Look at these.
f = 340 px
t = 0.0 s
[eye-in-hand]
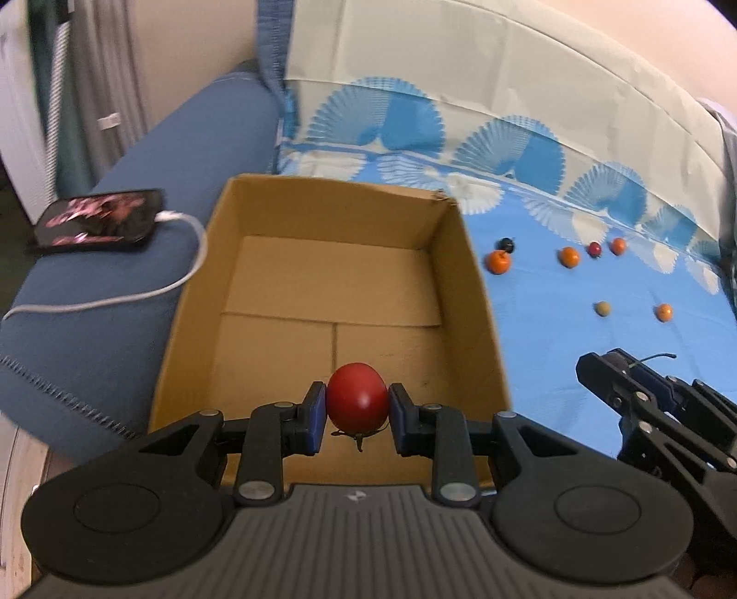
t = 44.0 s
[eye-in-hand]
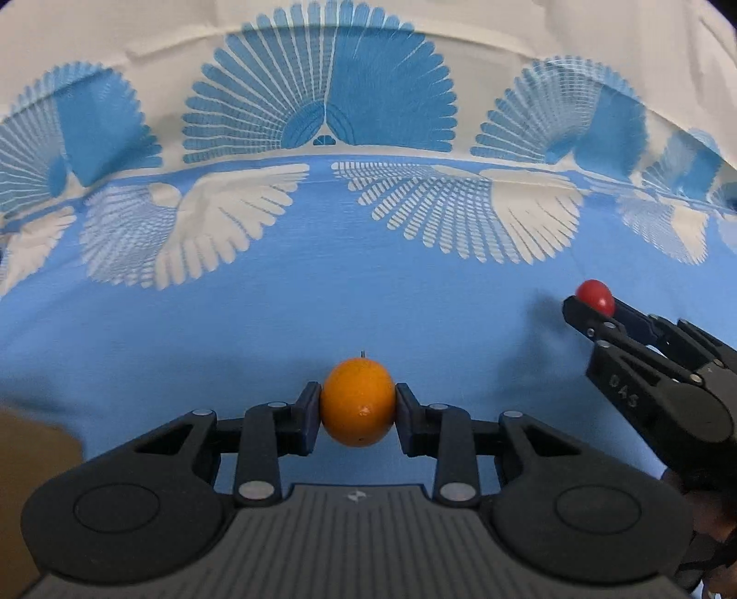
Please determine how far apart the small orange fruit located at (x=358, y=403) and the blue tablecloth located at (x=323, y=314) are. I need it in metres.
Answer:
0.118 m
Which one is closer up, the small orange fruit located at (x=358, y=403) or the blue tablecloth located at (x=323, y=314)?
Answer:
the small orange fruit
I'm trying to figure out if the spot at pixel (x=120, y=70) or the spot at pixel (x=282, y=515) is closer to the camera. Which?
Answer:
the spot at pixel (x=282, y=515)
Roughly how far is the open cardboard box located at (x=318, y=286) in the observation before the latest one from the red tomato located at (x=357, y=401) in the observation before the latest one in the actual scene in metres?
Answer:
0.309 m
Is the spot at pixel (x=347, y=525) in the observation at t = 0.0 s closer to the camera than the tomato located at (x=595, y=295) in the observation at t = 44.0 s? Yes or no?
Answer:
yes
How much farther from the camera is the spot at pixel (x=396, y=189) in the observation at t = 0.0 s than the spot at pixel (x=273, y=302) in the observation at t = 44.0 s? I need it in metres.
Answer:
0.173 m
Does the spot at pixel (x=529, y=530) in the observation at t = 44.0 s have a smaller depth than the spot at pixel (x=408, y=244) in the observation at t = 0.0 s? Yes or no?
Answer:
yes
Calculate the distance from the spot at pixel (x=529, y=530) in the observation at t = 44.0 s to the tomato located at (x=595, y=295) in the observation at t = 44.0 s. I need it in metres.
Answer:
0.197 m
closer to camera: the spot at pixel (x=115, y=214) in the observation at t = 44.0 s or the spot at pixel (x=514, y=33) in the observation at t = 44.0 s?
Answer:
the spot at pixel (x=514, y=33) in the observation at t = 44.0 s
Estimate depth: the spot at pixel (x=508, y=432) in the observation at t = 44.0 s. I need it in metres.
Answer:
0.083 m
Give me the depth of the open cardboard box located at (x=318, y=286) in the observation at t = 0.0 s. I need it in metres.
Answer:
0.430 m
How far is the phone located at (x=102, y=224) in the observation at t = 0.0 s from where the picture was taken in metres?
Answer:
0.253 m
